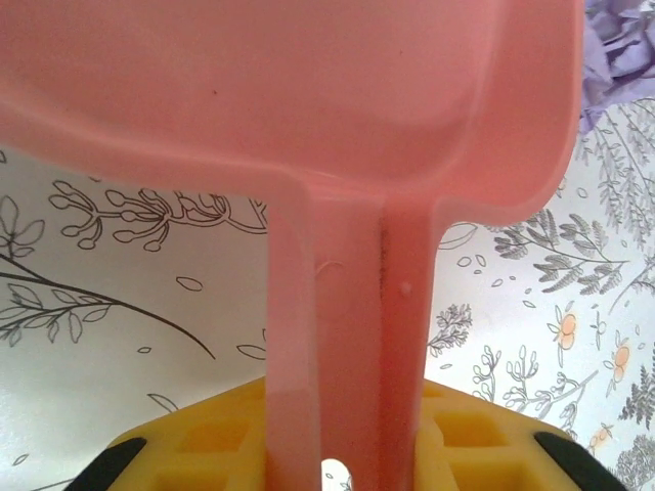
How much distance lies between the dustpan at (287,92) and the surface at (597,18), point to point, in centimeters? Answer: 12.2 cm.
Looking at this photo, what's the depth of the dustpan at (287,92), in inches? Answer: 4.1 in.
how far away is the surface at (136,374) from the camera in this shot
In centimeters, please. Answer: 9.9 cm.
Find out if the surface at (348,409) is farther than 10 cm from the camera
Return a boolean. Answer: False
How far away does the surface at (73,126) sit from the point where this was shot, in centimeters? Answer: 8.2 cm.
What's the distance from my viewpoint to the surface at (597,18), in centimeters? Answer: 14.2 cm.
